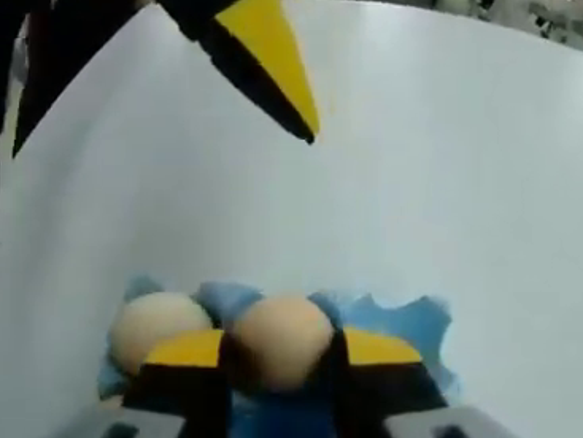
1. Let me know the depth of the egg seen at (280, 340). Give it in inches. Return JSON.
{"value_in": 4.2}
2. Let me know the depth of the spot at pixel (56, 195). Give it in inches. Return JSON.
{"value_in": 8.1}
3. Quick one: depth of the spot at pixel (523, 373)? Give it in inches. Return JSON.
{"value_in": 5.3}
